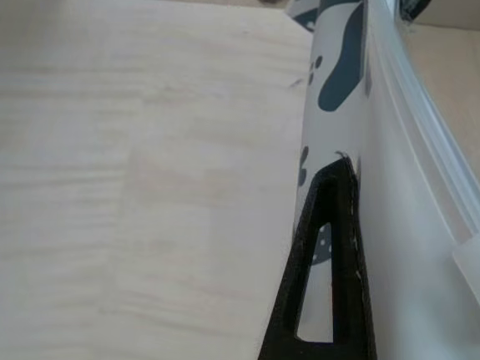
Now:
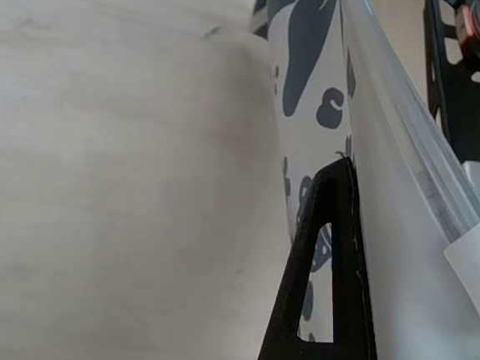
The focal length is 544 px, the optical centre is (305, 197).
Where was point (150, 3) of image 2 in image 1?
[251, 68]
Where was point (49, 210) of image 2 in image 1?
[182, 207]
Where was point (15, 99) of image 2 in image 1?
[160, 138]
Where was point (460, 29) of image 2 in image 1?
out of view
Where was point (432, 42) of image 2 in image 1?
out of view
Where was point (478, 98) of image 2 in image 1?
out of view
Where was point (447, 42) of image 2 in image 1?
out of view
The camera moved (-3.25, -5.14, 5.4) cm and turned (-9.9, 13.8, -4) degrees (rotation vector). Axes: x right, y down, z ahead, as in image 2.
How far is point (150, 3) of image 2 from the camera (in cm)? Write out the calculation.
In image 1: (251, 68)
Lens distortion: small
Without the rotation = (251, 68) rotated by (9.9, -13.8, 4) degrees = (119, -56)
Parallax in y = -56 - 3 = -59 px
Pixels from centre = -56 - 197 = -253 px
Depth = (focal length · move down - pixels from centre · move ahead) / parallax = (544 · (-5.14) - (-253) · 5.4) / (-59) = (-2796.16 - (-1366.2)) / (-59) = -1429.96 / (-59) = 24.2 cm
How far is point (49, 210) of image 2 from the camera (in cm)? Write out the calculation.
In image 1: (182, 207)
Lens distortion: small
Without the rotation = (182, 207) rotated by (9.9, -13.8, 4) degrees = (33, 94)
Parallax in y = 94 - 210 = -116 px
Pixels from centre = 94 - 197 = -103 px
Depth = (focal length · move down - pixels from centre · move ahead) / parallax = (544 · (-5.14) - (-103) · 5.4) / (-116) = (-2796.16 - (-556.2)) / (-116) = -2239.96 / (-116) = 19.3 cm
